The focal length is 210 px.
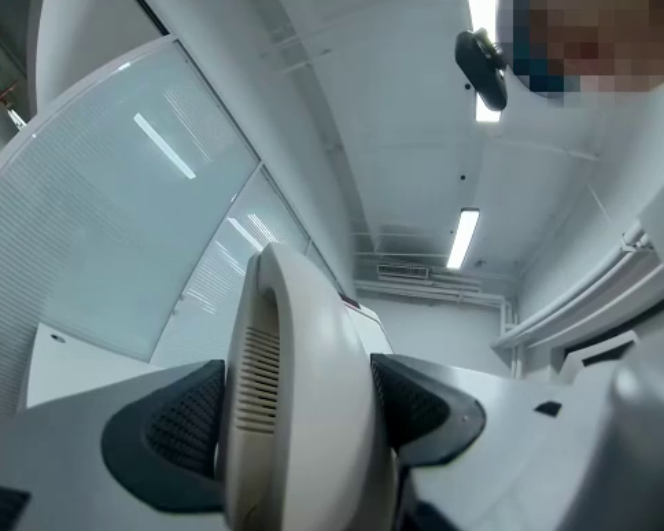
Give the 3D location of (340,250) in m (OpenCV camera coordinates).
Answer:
(0.139, -0.228, 3.168)

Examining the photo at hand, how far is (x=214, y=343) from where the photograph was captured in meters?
1.190

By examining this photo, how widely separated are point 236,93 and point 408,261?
11.628ft

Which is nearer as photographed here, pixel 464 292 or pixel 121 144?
pixel 121 144

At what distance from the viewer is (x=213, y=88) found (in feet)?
3.018

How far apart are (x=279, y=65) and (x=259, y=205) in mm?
1470

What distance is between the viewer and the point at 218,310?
1.213 metres

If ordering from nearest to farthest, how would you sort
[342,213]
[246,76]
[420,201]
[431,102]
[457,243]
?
[246,76] < [431,102] < [457,243] < [420,201] < [342,213]

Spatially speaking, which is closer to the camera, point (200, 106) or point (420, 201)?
point (200, 106)

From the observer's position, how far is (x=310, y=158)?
213.6 centimetres

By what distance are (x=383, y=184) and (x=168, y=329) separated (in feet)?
8.906

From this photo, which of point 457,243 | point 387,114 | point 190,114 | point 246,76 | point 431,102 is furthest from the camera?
point 457,243

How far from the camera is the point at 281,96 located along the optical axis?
61.25 inches

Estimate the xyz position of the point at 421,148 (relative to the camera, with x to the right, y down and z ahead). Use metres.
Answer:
(1.025, -1.250, 2.049)

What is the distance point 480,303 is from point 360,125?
3.428 meters

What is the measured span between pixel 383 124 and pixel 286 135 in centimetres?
102.5

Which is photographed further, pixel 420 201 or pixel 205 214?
pixel 420 201

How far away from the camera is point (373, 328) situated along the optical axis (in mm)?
166

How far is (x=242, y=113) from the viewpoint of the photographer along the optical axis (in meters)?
1.183

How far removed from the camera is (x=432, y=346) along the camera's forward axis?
11.251 ft

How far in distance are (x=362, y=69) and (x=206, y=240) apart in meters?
1.975

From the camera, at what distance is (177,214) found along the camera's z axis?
2.924 feet

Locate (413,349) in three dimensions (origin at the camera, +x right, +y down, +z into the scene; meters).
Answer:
(1.435, 1.442, 3.470)
